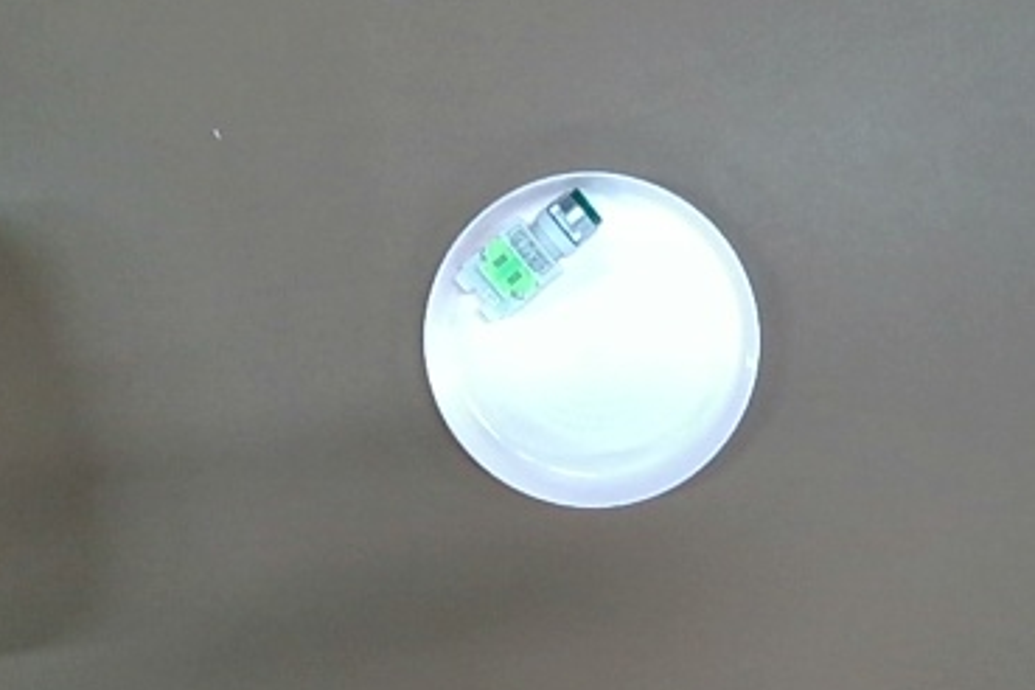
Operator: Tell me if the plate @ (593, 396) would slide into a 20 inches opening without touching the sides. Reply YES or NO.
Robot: YES
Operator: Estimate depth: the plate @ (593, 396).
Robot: Along the camera's viewing axis, the plate @ (593, 396) is 61.3 centimeters out.
